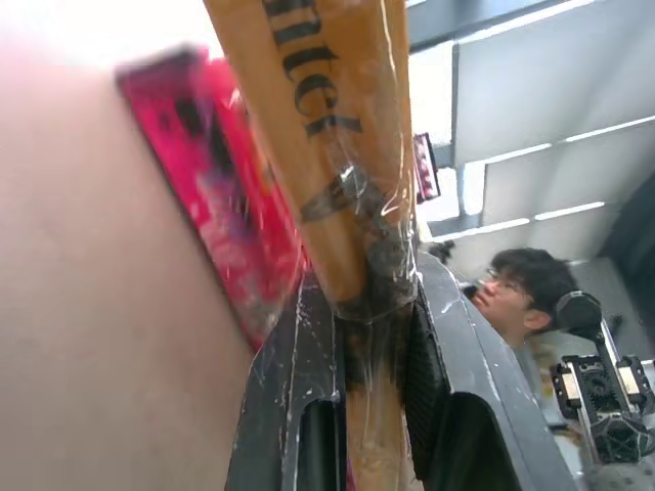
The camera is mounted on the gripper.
What's the camera's distance to the person located at (518,298)?
[a] 54.8 centimetres [b] 93.4 centimetres
Answer: b
Is it the surface at (490,302) or the surface at (223,320) that's farther from the camera?
[a] the surface at (490,302) [b] the surface at (223,320)
Answer: a
If I'm looking through this camera, how far away is the surface at (71,359)?
[a] 9.8 centimetres [b] 5.9 centimetres
Answer: a
How far is the surface at (90,148) from me, looking through this camera?
[a] 12.2 centimetres [b] 26.6 centimetres [c] 39.2 centimetres [d] 18.0 centimetres
Answer: a
farther from camera: the surface at (76,227) or the surface at (226,151)?
[a] the surface at (226,151) [b] the surface at (76,227)
Answer: a
How far does the surface at (262,253) lie from the point of view of this shot?
[a] 44.6 centimetres [b] 26.7 centimetres [c] 15.9 centimetres [d] 74.6 centimetres
Answer: c
